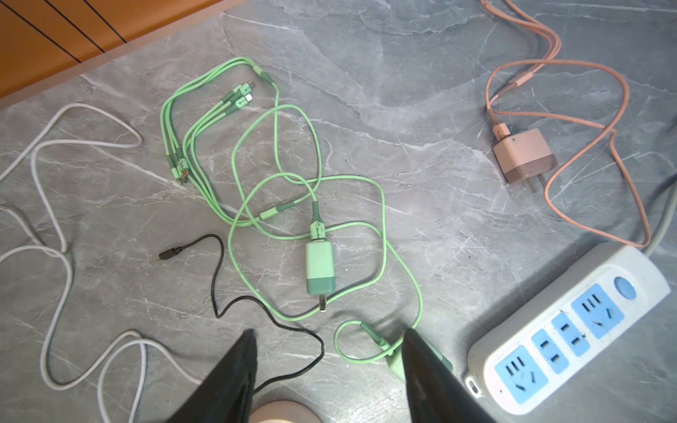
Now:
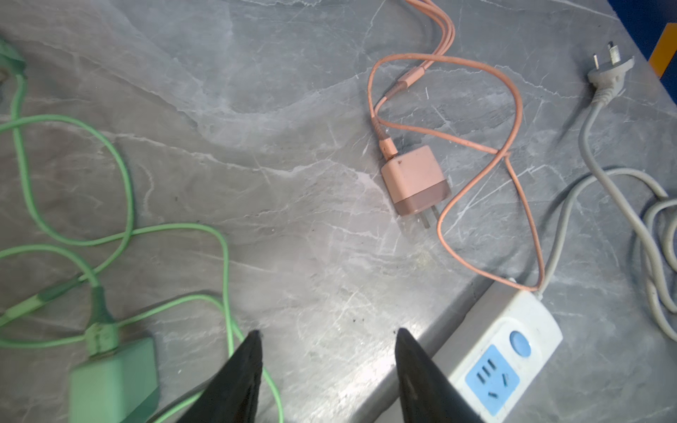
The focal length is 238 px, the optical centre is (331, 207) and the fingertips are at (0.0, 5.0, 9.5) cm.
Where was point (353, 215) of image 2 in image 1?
[469, 180]
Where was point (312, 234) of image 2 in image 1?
[437, 191]
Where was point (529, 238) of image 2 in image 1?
[634, 212]
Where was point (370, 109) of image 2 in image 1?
[487, 102]
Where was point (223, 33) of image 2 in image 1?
[376, 54]
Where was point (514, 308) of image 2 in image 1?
[619, 258]
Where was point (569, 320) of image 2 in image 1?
out of view
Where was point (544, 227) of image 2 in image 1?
[650, 205]
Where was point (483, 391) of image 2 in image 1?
[589, 317]
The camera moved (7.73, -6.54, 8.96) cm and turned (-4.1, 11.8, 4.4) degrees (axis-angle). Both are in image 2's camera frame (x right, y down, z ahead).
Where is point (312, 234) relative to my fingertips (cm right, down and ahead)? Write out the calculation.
In image 1: (437, 191)
Lens distortion: small
Corrected for the turn = (437, 191) rotated by (4.1, -11.8, -4.4) degrees = (381, 170)
Shift in x = 381 - 312 = 69 px
Pixels from centre = 381 - 331 = 50 px
Depth = (focal length × move right - pixels from centre × move ahead) / shift = (238 × 7.73 - 50 × 8.96) / 69 = (1839.74 - 448) / 69 = 1391.74 / 69 = 20.2 cm
Right of the camera = (x - centre x) × depth / focal length = (312 - 331) × 20.2 / 238 = -1.6 cm
Down from the camera = (y - centre y) × depth / focal length = (234 - 207) × 20.2 / 238 = 2.3 cm
From the fingertips = (right, down, depth) - fingertips = (-1.6, 2.3, 20.2) - (0.0, 5.0, 9.5) = (-1.6, -2.7, 10.7) cm
Between the fingers? no
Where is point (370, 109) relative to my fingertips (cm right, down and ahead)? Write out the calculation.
In image 1: (487, 102)
Lens distortion: small
Corrected for the turn = (487, 102) rotated by (4.1, -11.8, -4.4) degrees = (420, 84)
Shift in x = 420 - 370 = 50 px
Pixels from centre = 420 - 331 = 89 px
Depth = (focal length × move right - pixels from centre × move ahead) / shift = (238 × 7.73 - 89 × 8.96) / 50 = (1839.74 - 797.44) / 50 = 1042.3 / 50 = 20.8 cm
Right of the camera ≈ 3.4 cm
Down from the camera ≈ -8.0 cm
From the fingertips = (right, down, depth) - fingertips = (3.4, -8.0, 20.8) - (0.0, 5.0, 9.5) = (3.4, -13.0, 11.3) cm
Between the fingers? no
